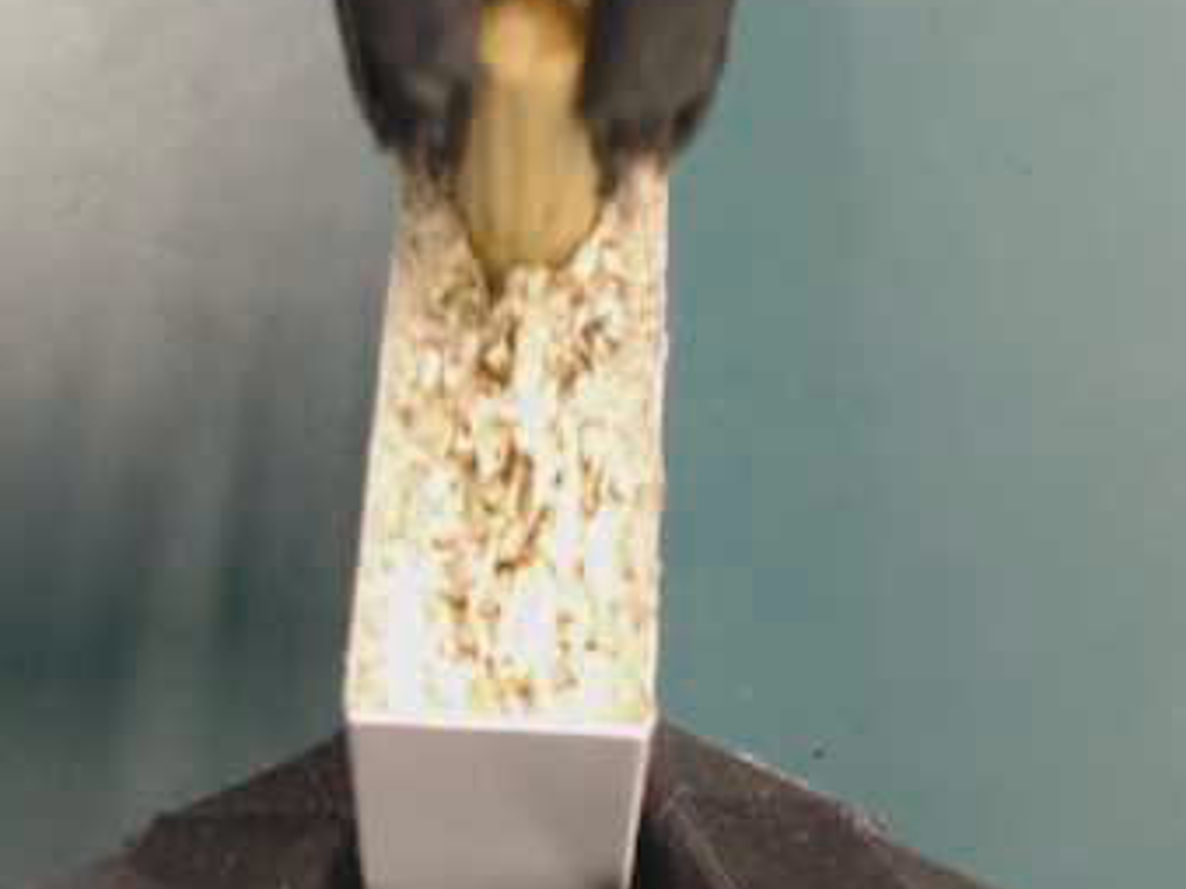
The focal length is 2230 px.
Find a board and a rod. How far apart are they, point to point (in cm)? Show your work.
Board: at (512, 491), depth ≈ 11.8 cm
Rod: at (533, 145), depth ≈ 11.7 cm
Difference in the image plane ≈ 1.8 cm
Depth difference = 11.8 - 11.7 = 0.1 cm
Total distance = √(difference in the image plane² + depth difference²) = √(1.8² + 0.1²) = 1.8 cm
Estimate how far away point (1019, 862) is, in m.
0.147
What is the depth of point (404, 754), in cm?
11.4
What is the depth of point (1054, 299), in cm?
16.9
